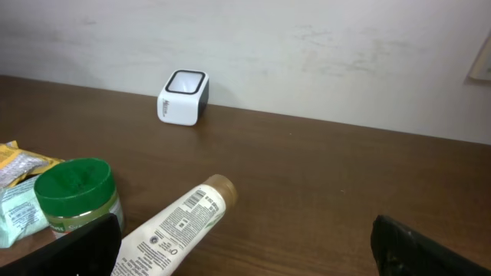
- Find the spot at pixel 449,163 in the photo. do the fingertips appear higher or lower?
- Lower.
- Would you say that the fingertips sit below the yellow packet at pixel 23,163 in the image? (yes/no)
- Yes.
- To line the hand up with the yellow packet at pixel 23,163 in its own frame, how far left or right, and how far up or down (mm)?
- Left by 317 mm / down by 110 mm.
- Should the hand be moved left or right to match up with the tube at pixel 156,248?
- Left.
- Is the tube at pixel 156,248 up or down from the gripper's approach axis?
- Down.
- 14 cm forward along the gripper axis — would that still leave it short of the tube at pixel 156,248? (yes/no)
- No.
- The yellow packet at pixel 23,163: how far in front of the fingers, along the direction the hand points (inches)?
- 9.1 in.
